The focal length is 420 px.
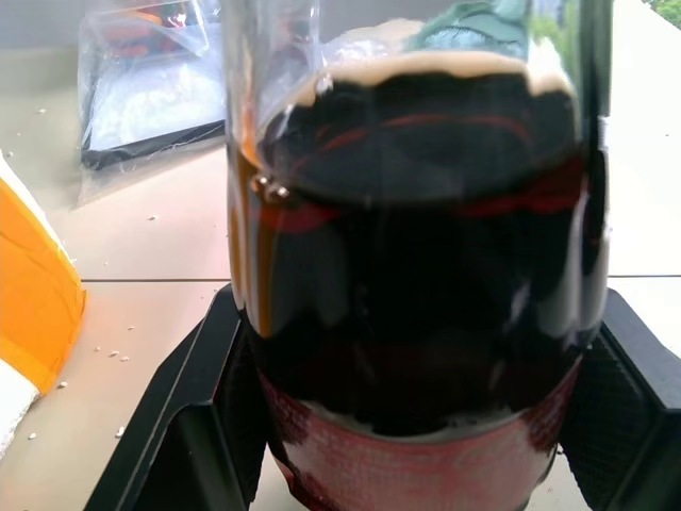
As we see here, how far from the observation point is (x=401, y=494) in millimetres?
58

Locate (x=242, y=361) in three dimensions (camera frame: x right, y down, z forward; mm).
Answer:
(-14, 16, 64)

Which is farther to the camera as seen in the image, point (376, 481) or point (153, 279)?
point (153, 279)

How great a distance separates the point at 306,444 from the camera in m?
0.06

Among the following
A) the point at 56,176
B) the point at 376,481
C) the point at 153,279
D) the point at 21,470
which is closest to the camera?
the point at 376,481

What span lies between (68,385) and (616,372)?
17.8cm

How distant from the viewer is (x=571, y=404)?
0.223ft

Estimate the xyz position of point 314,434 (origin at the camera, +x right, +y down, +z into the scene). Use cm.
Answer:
(-0.3, 2.5, 5.8)

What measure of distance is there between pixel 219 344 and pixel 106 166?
10.07 inches

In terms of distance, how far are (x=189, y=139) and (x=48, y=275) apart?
14.5 centimetres

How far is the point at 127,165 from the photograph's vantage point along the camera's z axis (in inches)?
10.62

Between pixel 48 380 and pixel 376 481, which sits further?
pixel 48 380

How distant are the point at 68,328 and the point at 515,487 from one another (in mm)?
175

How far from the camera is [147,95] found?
321mm

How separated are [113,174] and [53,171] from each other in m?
0.05

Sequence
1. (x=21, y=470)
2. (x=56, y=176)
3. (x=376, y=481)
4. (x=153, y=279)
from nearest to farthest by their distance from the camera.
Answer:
(x=376, y=481), (x=21, y=470), (x=153, y=279), (x=56, y=176)

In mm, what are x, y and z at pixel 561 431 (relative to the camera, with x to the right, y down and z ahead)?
(37, 29, 69)

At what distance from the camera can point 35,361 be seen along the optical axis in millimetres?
156

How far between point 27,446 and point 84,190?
16.3cm

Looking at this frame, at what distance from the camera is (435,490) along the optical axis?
5.8 cm

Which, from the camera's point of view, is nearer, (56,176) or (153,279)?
(153,279)

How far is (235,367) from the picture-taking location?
0.06 metres

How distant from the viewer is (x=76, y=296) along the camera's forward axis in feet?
0.59
